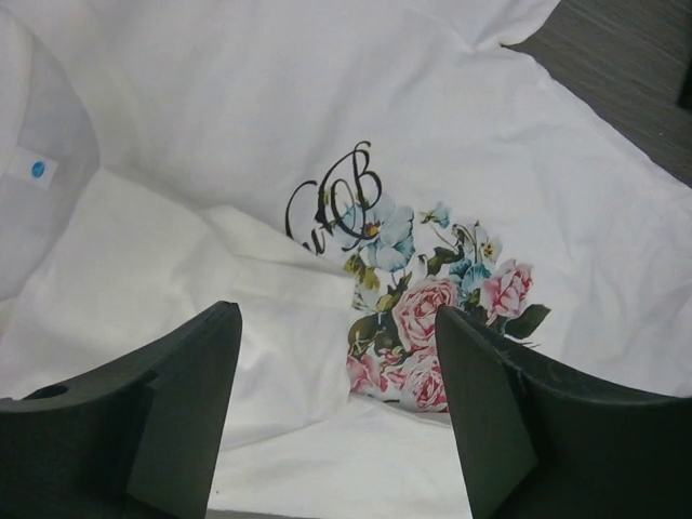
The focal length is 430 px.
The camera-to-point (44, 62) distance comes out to 0.216 metres.
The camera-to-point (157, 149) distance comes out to 0.238 metres.
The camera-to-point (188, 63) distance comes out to 0.240 metres.
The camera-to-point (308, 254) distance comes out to 0.278 metres.
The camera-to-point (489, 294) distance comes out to 0.340 metres.
